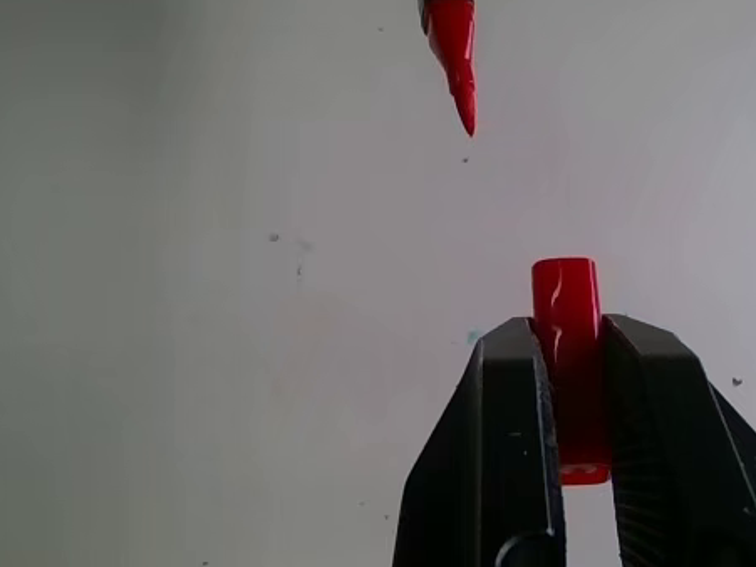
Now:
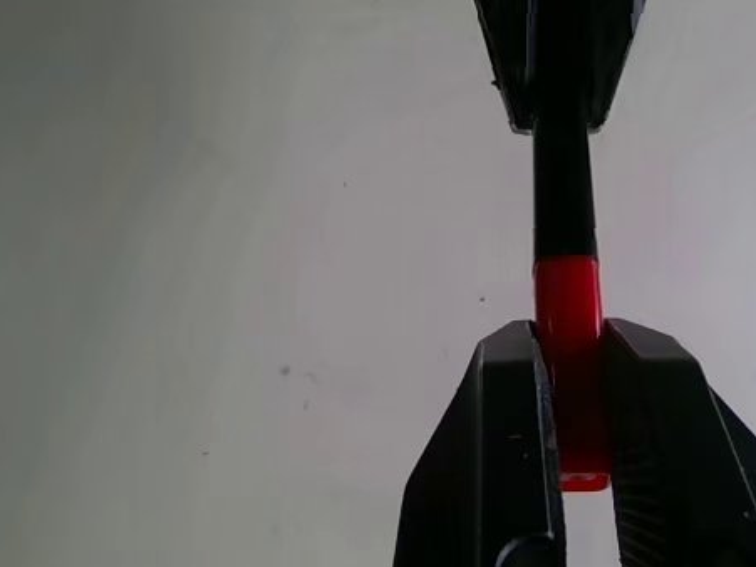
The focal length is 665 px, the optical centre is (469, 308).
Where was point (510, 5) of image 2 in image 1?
moved
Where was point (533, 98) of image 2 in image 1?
moved
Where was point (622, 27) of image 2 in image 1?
moved
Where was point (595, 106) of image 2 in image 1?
moved
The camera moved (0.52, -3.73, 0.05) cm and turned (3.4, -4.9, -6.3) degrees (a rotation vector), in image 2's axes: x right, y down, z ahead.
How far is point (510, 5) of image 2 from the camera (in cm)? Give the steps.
In image 1: it moved, so can't triangulate
Estimated depth ≈ 9.4 cm
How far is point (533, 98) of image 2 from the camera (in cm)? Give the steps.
In image 1: it moved, so can't triangulate
Estimated depth ≈ 10.2 cm
